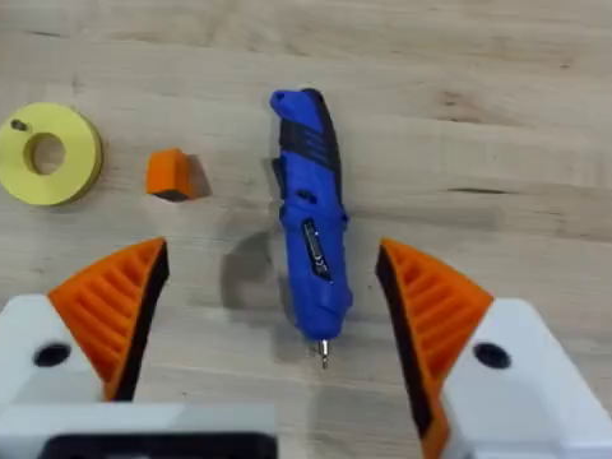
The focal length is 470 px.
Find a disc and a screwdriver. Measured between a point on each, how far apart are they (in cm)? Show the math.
Disc: pixel (45, 153), depth ≈ 41.6 cm
Screwdriver: pixel (307, 217), depth ≈ 37.1 cm
Gap in the image plane ≈ 23.7 cm
Depth gap = 41.6 − 37.1 = 4.5 cm
Straight-line distance = √(gap in the image plane² + depth gap²) = √(23.7² + 4.5²) = 24.1 cm
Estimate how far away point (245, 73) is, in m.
0.416
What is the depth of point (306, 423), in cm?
40.6
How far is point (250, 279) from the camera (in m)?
0.411
